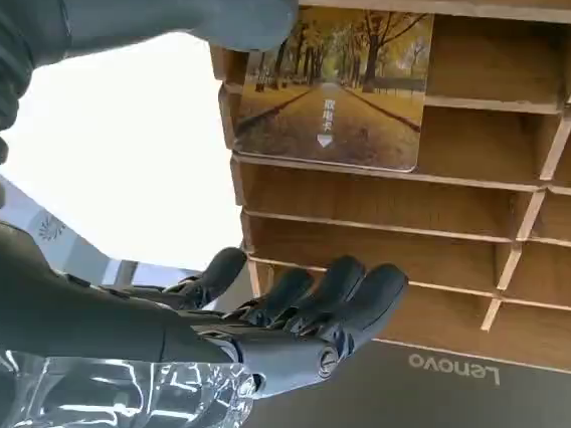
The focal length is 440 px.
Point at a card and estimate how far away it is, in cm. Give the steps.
Position in the image: (335, 86)
Edge pixels: (246, 75), (423, 93)
Apparent span = √((423 − 246)² + (93 − 75)²) = 178 px
True span ≈ 5.4 cm
Distance = focal length × true span ÷ apparent span = 440 × 5.4 ÷ 178 = 13.3 cm
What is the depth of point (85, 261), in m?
1.440
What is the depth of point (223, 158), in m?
0.353
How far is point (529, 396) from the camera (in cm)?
28.3
